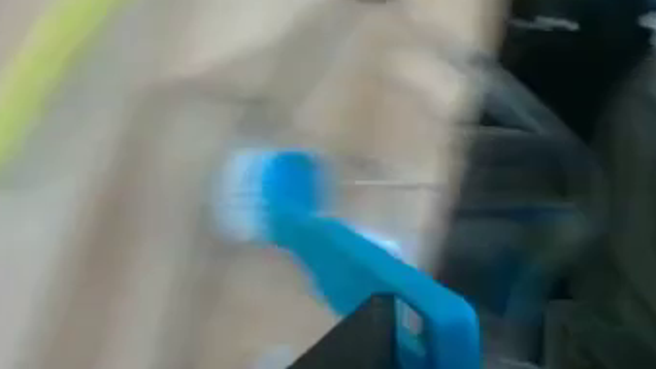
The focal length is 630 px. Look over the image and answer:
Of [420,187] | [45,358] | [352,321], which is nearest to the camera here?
[352,321]

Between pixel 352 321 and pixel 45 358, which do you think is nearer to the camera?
pixel 352 321

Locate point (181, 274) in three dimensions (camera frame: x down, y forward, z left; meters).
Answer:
(0.035, 0.249, 0.055)

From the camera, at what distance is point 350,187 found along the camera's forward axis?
0.302 m

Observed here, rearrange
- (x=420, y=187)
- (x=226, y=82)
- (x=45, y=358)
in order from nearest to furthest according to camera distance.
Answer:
(x=45, y=358) → (x=226, y=82) → (x=420, y=187)

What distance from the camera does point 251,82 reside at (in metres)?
0.266

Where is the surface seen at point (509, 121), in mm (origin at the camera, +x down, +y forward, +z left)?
(-40, 386, -114)

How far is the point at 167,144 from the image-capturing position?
0.244 metres

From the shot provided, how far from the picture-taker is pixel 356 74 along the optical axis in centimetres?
30.3

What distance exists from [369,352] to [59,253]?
16.8 centimetres

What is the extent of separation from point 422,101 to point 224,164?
12.2 centimetres

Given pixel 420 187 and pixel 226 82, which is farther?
pixel 420 187

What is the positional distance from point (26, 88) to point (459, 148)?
0.717 feet

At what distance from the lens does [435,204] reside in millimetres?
342

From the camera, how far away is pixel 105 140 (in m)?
0.230

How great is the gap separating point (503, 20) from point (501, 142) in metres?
0.074

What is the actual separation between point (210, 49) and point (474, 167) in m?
0.175

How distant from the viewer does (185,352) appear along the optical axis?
0.821 feet

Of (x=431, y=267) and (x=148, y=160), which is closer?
(x=148, y=160)

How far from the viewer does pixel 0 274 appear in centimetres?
21.1

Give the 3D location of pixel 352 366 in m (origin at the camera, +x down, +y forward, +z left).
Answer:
(0.022, 0.077, -0.003)

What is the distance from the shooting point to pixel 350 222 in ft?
0.992

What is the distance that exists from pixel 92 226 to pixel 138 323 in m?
0.039
